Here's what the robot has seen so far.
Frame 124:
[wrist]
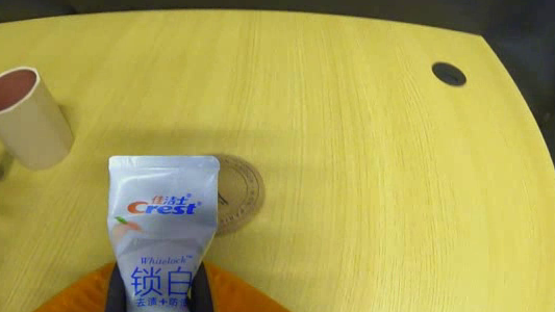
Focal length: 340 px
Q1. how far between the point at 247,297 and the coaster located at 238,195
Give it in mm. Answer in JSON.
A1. {"result_mm": 201}

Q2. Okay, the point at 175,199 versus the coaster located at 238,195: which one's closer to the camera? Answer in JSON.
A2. {"result": "point at 175,199"}

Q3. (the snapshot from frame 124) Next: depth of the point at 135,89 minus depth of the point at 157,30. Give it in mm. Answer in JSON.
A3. {"result_mm": -85}

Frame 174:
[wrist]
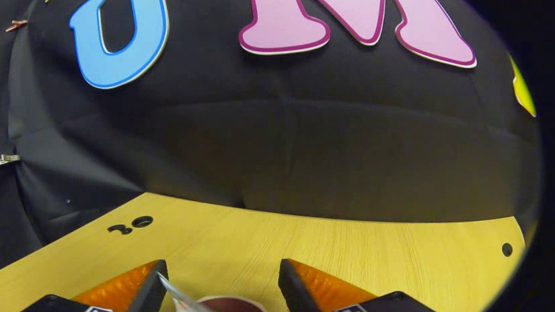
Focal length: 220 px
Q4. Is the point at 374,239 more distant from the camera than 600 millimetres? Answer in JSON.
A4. {"result": false}

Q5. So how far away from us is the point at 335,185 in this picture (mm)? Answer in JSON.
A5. {"result_mm": 356}

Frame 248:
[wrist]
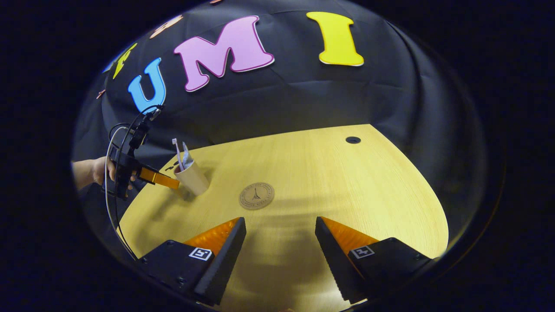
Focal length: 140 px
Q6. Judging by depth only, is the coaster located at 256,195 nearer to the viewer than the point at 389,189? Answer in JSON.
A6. {"result": false}

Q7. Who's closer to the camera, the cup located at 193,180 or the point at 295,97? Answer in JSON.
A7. {"result": "cup located at 193,180"}

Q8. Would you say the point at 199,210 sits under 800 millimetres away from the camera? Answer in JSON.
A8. {"result": true}

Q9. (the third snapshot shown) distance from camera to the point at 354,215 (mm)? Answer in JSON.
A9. {"result_mm": 212}

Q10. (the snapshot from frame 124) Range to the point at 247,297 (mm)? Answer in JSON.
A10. {"result_mm": 116}

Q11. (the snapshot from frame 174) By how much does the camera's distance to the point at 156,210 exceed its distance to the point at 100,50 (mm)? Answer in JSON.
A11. {"result_mm": 166}

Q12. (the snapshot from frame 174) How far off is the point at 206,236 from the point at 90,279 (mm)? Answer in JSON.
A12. {"result_mm": 244}

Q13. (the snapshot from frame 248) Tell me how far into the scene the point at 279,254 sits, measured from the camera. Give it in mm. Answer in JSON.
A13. {"result_mm": 184}

